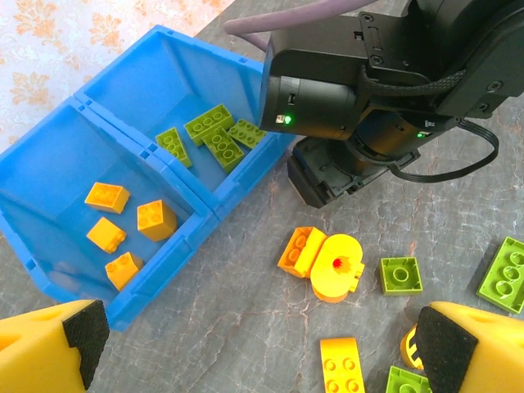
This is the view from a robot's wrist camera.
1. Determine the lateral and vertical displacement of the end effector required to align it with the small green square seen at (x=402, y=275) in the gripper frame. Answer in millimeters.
Right: 134 millimeters / down: 128 millimeters.
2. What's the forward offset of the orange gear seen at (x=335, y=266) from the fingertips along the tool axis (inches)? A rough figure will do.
7 inches.
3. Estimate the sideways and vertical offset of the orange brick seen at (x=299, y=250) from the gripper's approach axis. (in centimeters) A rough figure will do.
Right: 4 centimeters / down: 12 centimeters.
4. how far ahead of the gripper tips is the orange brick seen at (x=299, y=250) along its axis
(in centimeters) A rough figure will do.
20 centimeters.
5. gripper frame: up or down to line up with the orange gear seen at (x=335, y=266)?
Down.
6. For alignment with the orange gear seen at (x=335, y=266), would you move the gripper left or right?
Right.
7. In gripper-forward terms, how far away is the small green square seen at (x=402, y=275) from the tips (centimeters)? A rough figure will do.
18 centimeters.
